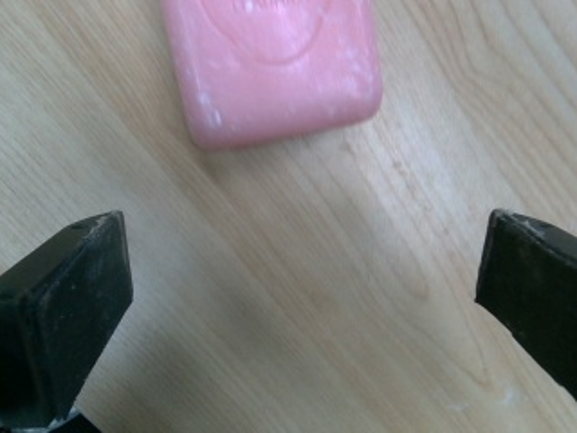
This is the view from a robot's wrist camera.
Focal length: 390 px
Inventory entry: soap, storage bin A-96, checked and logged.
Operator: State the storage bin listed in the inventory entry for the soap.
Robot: Bin A-96
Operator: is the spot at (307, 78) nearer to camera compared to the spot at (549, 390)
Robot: Yep
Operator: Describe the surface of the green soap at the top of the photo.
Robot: The soap is pink, not green, and it has some whitish marks on its surface.
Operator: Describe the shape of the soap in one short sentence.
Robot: It looks like a rectangular block with rounded corners.
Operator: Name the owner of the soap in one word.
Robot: Unknown
